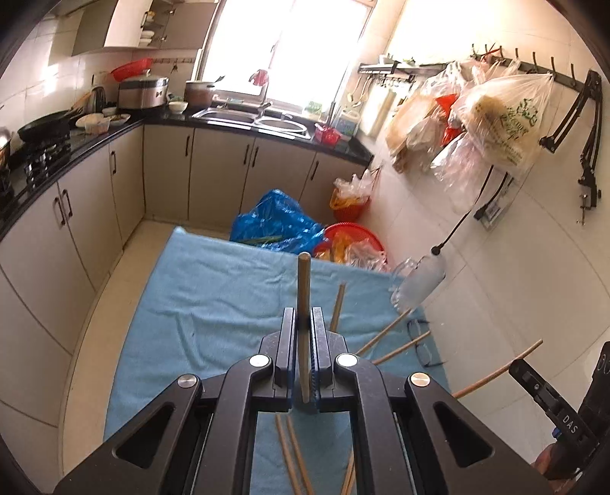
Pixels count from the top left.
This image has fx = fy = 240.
**Question:** Which is nearer to the camera, would you say: the spot at [224, 178] or the desk seen at [214, 297]?
**Answer:** the desk seen at [214, 297]

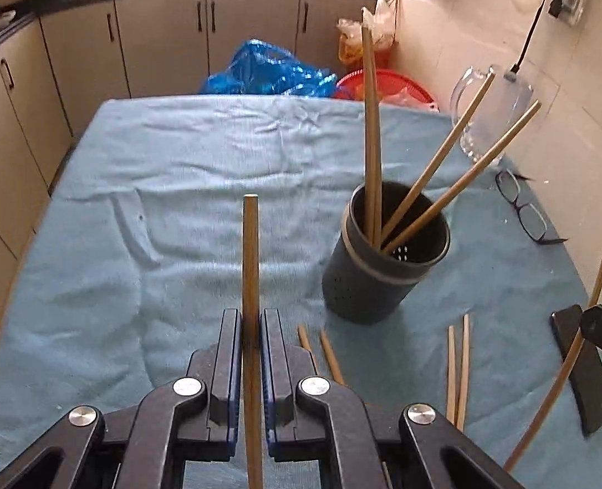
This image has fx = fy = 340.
**Question:** Which is nearer to the camera, would you say: the blue towel seen at [154, 250] or the dark utensil holder seen at [382, 272]?
**Answer:** the dark utensil holder

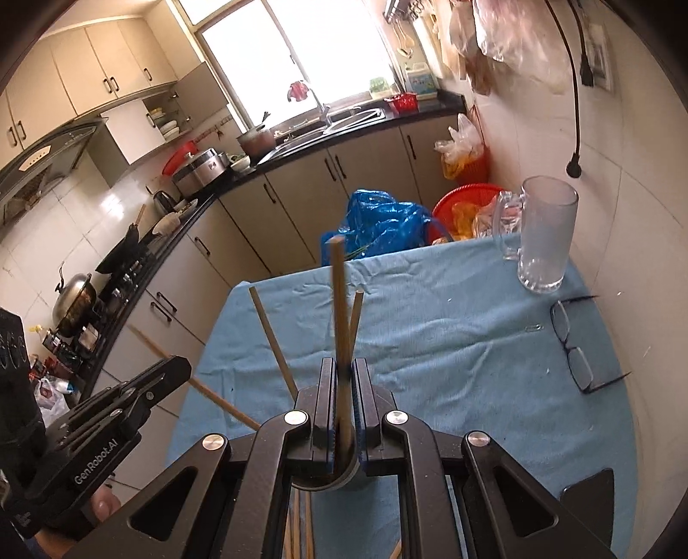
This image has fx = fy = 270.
**Question:** Which is nearer to the camera, would you say: the spot at [537, 129] or the cup seen at [344, 480]?
**Answer:** the cup seen at [344, 480]

